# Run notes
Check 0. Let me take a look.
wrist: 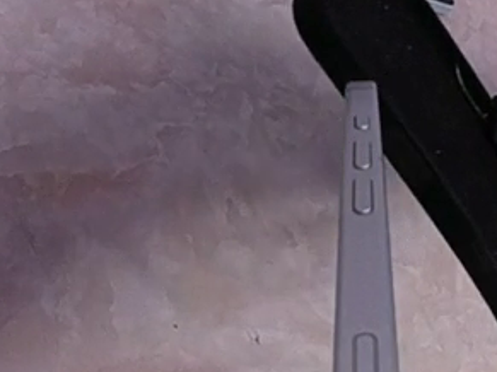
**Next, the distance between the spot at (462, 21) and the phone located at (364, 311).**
0.486 m

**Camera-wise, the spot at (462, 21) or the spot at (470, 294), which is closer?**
the spot at (470, 294)

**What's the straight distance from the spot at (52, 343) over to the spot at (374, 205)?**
0.149 m

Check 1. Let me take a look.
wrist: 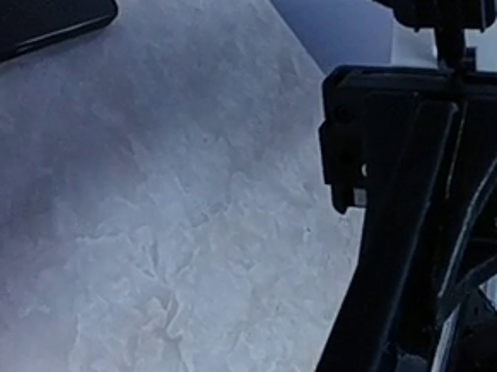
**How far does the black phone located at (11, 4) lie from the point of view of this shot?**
0.350 m

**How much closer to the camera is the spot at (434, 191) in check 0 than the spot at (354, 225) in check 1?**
0.357 m

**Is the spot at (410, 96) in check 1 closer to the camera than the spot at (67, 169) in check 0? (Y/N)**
Y

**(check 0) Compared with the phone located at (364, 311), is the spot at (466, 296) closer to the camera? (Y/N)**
N

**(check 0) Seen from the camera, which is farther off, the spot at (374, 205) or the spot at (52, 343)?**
the spot at (52, 343)

